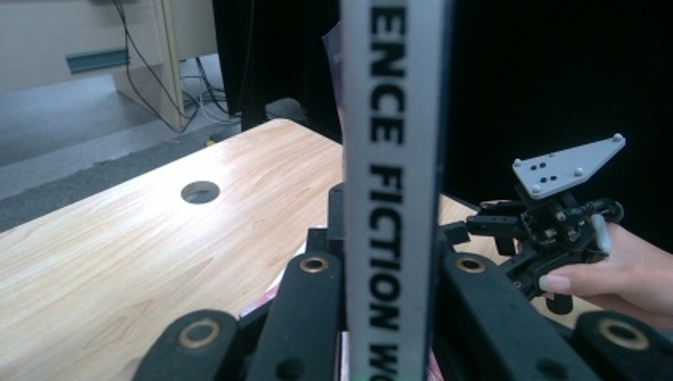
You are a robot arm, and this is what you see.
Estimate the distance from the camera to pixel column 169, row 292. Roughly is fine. 341 mm
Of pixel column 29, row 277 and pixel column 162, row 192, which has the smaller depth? pixel column 29, row 277
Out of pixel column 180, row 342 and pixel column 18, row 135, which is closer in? pixel column 180, row 342
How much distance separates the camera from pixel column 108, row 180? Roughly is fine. 1321 mm
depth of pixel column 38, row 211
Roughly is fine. 1152 mm
